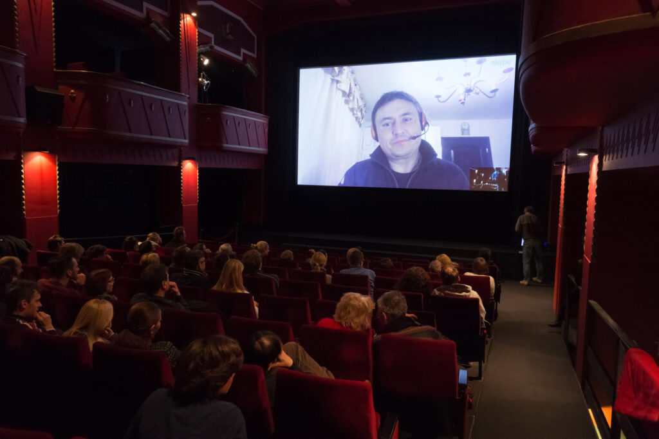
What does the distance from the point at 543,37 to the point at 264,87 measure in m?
11.9

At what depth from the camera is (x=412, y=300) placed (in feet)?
13.9

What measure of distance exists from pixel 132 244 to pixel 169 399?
5.52 m

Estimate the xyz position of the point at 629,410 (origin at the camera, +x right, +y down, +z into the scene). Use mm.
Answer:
(1449, 924, 2238)

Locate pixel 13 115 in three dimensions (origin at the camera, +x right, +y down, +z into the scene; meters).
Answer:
(-4.67, -1.53, 6.85)

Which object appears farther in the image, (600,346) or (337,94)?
(337,94)

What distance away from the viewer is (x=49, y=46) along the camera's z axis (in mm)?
7773

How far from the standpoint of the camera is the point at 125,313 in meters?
3.29

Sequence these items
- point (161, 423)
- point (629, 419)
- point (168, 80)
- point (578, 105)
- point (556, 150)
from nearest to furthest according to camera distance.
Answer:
point (161, 423) < point (629, 419) < point (578, 105) < point (556, 150) < point (168, 80)

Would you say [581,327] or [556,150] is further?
[556,150]

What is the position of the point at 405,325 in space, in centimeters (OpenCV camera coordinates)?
(52, 72, 316)

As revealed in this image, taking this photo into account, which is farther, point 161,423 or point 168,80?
point 168,80

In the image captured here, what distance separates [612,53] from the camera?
7.02 ft

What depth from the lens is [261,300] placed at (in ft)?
13.0

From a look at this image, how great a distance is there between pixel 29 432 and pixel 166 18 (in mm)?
10691

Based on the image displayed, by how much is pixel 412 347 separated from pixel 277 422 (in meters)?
1.03

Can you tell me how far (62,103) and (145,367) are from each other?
7.23m

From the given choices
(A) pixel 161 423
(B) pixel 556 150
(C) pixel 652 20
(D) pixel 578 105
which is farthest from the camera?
(B) pixel 556 150

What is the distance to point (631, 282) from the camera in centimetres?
449

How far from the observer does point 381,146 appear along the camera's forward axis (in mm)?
11789

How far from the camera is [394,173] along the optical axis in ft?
38.8

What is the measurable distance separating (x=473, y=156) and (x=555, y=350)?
649 centimetres

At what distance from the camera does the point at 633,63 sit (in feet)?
7.27
